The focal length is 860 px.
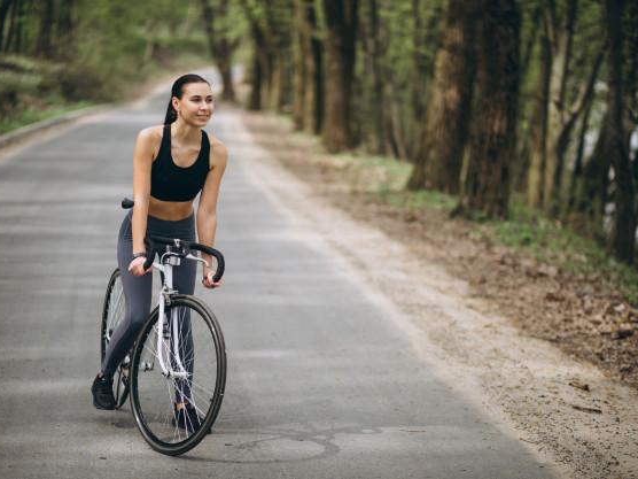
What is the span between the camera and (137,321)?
5.04 m

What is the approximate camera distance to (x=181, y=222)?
5.22 meters

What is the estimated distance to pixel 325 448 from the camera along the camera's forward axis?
204 inches

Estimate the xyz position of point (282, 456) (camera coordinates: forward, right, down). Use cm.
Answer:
(500, -21, 126)

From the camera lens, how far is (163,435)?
5142 mm

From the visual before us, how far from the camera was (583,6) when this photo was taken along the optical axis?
846 inches

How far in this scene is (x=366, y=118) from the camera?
4147 centimetres

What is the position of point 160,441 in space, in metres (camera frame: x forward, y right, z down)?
(4.93, -0.91, 1.16)

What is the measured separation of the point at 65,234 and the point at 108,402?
607 centimetres

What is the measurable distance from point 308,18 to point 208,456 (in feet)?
88.7

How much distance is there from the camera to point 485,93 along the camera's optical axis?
14.1 m

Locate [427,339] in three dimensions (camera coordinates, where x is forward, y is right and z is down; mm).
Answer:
(7707, 967, 891)

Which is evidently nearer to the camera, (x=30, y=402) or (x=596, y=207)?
(x=30, y=402)

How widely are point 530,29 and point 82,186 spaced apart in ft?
51.4

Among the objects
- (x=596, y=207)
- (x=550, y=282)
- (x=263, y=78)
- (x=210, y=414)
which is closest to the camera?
(x=210, y=414)

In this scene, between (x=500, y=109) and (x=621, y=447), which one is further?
(x=500, y=109)

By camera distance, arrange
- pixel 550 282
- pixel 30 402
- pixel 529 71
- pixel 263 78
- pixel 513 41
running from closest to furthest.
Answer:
pixel 30 402
pixel 550 282
pixel 513 41
pixel 529 71
pixel 263 78

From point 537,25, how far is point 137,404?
72.3 feet

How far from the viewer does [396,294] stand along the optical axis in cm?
930

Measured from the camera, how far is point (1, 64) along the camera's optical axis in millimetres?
31799

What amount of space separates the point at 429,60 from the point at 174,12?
44.1 metres

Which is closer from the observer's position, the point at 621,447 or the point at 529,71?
the point at 621,447

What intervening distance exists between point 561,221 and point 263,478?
1701 centimetres
